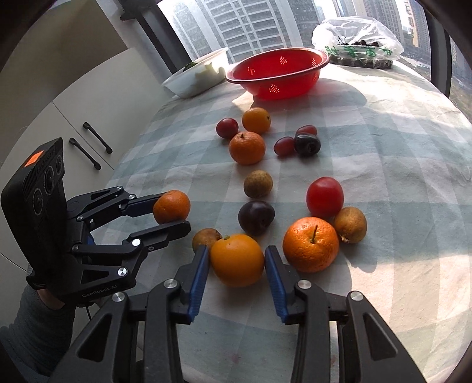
- Always grabbing the leftmost remaining item in view, which of the longan or the colander gets picked second?
- the colander
- To push the colander toward the longan, should I put my hand on the right or left side of the colander, as seen from the camera?
- right
